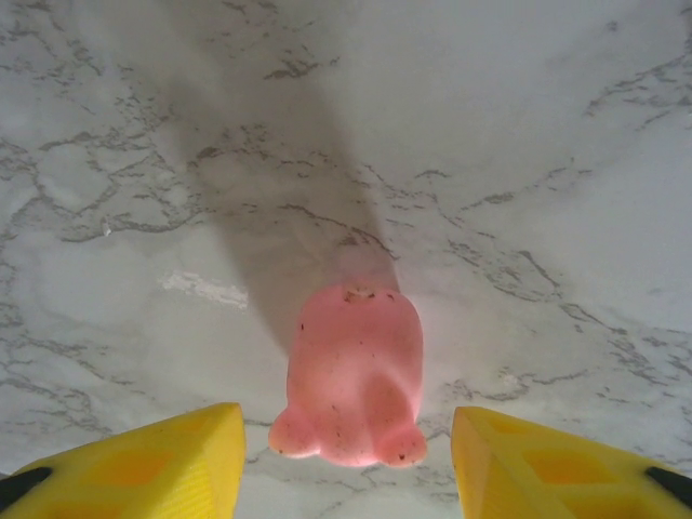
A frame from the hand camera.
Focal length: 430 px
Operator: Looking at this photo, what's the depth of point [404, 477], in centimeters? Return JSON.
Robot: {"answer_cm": 12.0}
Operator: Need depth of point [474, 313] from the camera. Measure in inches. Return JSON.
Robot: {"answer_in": 4.2}
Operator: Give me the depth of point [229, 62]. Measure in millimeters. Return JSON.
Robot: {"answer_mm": 97}
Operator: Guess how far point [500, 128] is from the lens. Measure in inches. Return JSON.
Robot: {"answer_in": 3.7}
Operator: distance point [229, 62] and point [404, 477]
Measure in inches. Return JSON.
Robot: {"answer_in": 4.6}
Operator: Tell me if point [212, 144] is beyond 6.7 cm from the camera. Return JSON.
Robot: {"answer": true}
